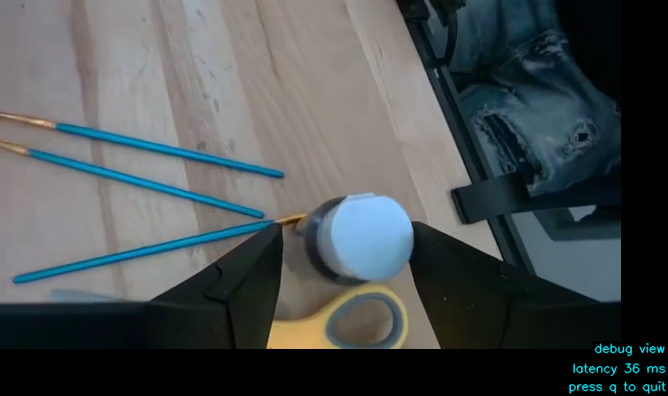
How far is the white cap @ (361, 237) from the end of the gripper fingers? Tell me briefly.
approx 0.015 metres
